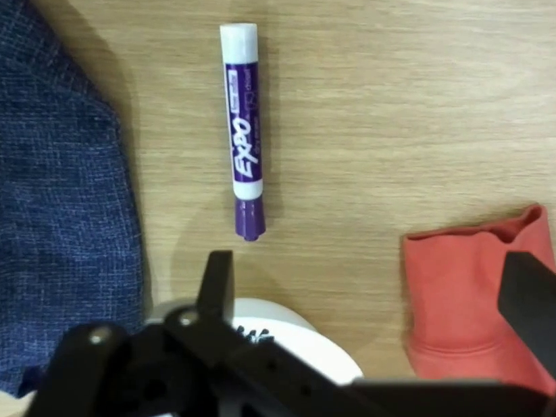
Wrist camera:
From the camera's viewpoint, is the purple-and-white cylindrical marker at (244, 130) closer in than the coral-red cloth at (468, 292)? yep
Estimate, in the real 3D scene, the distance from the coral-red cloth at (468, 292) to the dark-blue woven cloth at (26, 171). 27.2cm
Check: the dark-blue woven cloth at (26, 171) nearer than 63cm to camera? yep
